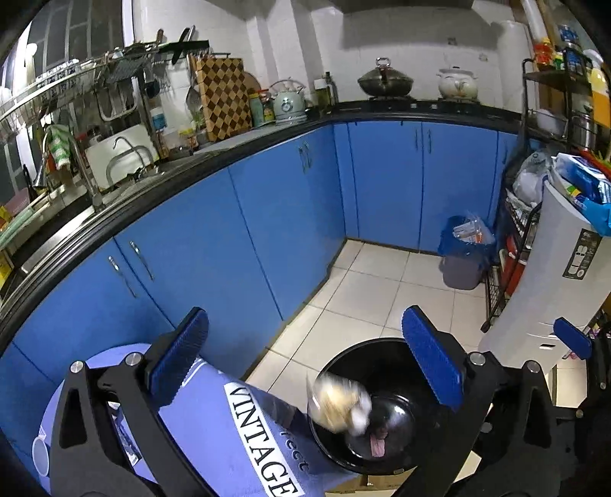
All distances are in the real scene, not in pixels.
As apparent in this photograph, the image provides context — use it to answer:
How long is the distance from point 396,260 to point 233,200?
969 millimetres

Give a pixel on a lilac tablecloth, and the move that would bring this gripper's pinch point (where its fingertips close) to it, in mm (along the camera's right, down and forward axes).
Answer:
(213, 427), offset (-107, 178, 68)

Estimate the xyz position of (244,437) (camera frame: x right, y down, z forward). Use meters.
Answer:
(-0.066, 0.209, 0.189)

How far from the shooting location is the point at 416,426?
32.6 centimetres

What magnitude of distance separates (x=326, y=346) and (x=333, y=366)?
2.070 ft

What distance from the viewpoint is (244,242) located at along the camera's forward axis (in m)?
0.724

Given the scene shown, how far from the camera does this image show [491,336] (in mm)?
626

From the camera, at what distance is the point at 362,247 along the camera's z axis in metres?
1.417

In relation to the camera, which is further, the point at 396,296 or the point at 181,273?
the point at 396,296

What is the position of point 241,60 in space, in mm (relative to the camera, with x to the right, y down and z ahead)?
(-329, -966, 915)

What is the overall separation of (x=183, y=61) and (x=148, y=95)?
31.6 centimetres

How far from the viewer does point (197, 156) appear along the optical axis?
2.114ft

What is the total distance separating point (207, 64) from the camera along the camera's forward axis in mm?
754

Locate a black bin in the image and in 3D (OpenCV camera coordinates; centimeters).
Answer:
(386, 366), at (14.6, 21.7, 36.7)

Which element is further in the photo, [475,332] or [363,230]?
[363,230]

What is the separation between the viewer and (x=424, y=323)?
89 millimetres

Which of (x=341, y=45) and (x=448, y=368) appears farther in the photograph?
(x=341, y=45)

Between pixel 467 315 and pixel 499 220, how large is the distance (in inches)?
18.20

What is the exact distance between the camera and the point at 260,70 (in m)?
1.214
